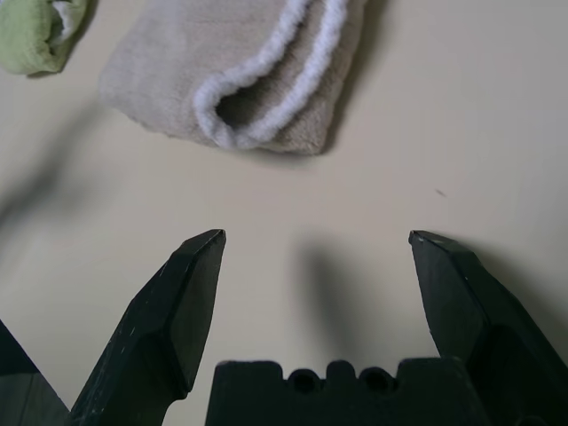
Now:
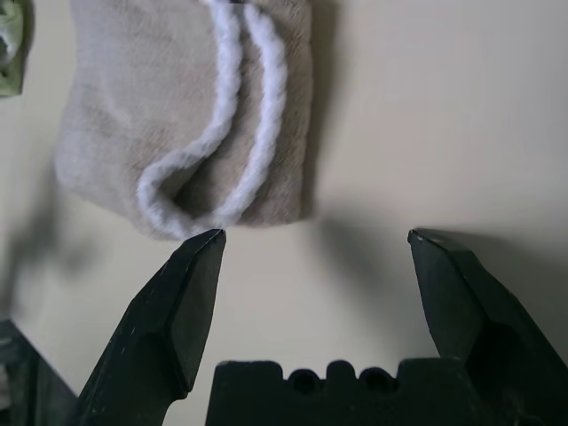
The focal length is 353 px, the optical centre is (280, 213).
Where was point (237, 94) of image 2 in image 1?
[298, 23]
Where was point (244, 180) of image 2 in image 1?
[287, 97]
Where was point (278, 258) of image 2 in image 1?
[297, 189]
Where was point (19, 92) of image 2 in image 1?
[60, 66]
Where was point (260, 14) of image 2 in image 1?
out of view
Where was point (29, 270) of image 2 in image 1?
[13, 224]
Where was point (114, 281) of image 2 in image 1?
[111, 226]
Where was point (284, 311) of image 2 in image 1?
[295, 238]
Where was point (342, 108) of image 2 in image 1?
[380, 63]
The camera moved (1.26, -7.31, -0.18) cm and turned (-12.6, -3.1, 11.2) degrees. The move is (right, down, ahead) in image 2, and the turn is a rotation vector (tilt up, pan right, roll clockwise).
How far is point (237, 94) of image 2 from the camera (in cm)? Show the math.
In image 1: (298, 23)
Lens distortion: small
Corrected for the turn = (298, 23) rotated by (12.6, 3.1, -11.2) degrees = (270, -95)
Shift in y = -95 - 94 = -189 px
Pixels from centre = -95 - 213 = -308 px
Depth = (focal length × move down - pixels from centre × move ahead) / shift = (353 × (-7.31) - (-308) × (-0.18)) / (-189) = (-2580.43 - 55.44) / (-189) = -2635.87 / (-189) = 13.9 cm
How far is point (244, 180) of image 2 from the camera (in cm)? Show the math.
In image 1: (287, 97)
Lens distortion: small
Corrected for the turn = (287, 97) rotated by (12.6, 3.1, -11.2) degrees = (275, 2)
Shift in y = 2 - 180 = -178 px
Pixels from centre = 2 - 213 = -211 px
Depth = (focal length × move down - pixels from centre × move ahead) / shift = (353 × (-7.31) - (-211) × (-0.18)) / (-178) = (-2580.43 - 37.98) / (-178) = -2618.41 / (-178) = 14.7 cm
